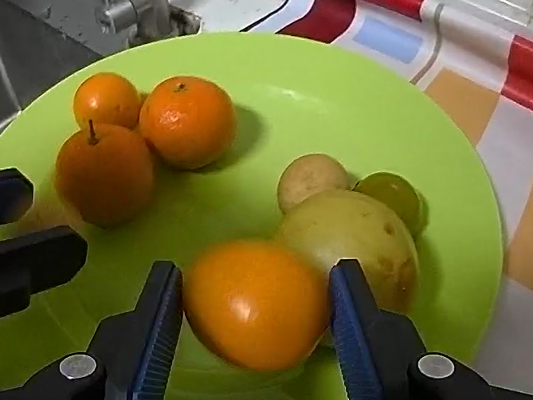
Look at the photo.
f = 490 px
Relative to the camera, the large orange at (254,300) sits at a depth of 10.4 cm.
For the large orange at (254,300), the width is 3.5 cm.
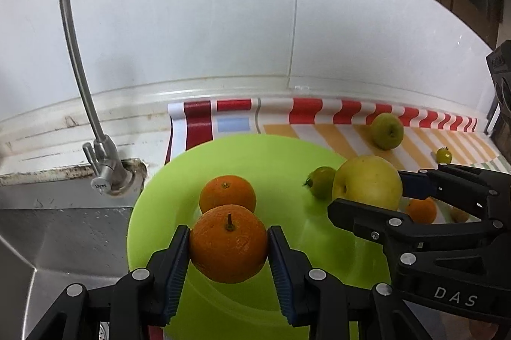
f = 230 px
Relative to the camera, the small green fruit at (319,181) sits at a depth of 18.8 cm.
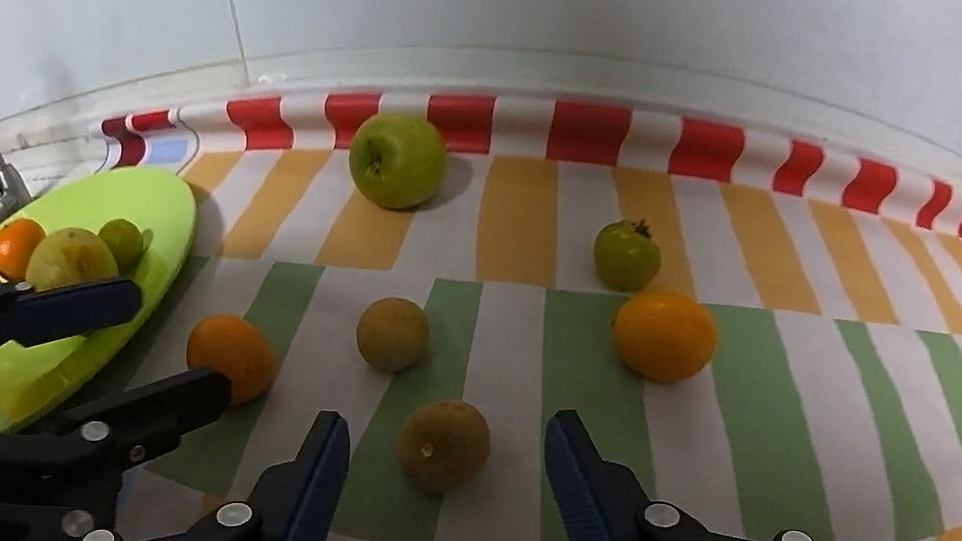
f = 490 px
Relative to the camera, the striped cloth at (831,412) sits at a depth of 14.5 cm.
